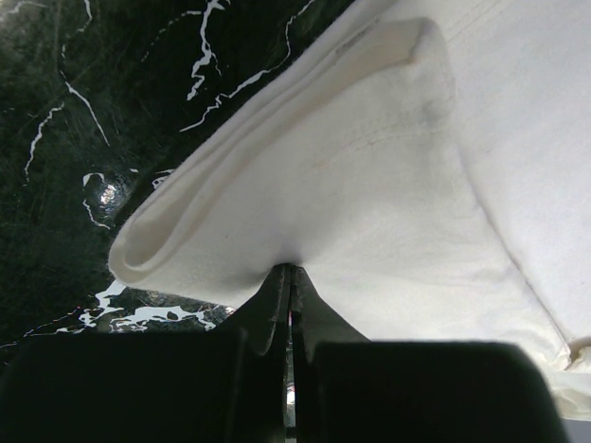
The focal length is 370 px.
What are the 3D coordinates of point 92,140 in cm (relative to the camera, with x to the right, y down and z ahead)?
(-5.0, -2.0, 9.1)

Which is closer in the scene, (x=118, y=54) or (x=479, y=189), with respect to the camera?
(x=118, y=54)

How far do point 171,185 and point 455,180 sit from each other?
9.2cm

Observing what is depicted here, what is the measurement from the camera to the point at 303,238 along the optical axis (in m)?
0.133

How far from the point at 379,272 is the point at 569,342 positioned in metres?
0.269

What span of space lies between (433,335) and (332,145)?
17.2 cm

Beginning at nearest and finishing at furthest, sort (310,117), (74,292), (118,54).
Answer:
(118,54), (310,117), (74,292)

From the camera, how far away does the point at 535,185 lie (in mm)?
143

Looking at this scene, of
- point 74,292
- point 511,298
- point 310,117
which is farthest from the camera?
point 511,298

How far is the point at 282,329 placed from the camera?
0.271 feet

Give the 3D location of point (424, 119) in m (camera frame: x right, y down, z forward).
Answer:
(0.037, -0.029, 0.105)

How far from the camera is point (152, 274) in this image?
4.98 inches

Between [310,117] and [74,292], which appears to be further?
[74,292]

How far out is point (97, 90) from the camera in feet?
0.270

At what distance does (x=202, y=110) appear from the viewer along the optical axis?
0.092 meters

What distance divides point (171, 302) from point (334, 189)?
0.277ft

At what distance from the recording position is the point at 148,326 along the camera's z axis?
163mm

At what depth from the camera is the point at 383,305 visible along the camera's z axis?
0.185 metres

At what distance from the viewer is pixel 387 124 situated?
4.13 inches

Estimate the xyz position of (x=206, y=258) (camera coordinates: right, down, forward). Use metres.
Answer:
(-0.031, 0.013, 0.128)

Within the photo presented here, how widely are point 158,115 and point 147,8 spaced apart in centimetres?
2.4

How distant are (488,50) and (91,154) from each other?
106mm
